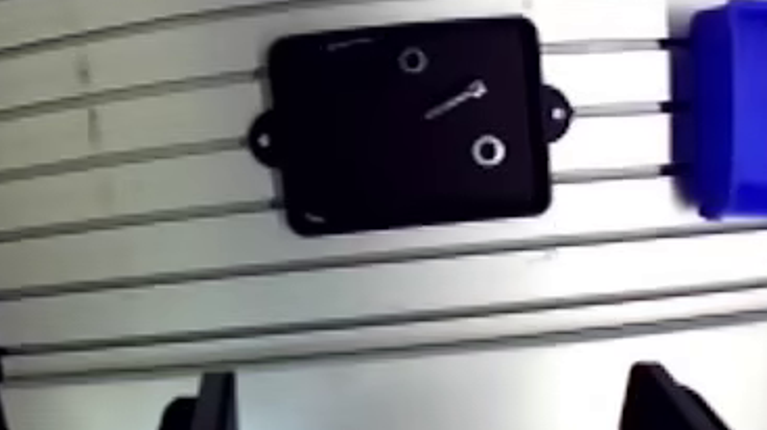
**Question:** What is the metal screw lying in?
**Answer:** The screw is lying in the tray, along with the washers.

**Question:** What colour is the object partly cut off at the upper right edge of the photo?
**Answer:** Bright blue

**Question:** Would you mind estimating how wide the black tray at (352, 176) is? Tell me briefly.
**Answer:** Around 14.9 centimeters across.

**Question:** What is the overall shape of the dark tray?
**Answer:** It is roughly rectangular with rounded corners and a small rounded tab on two opposite sides.

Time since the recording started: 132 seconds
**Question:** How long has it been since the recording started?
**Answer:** It has been 132 seconds since the recording started.

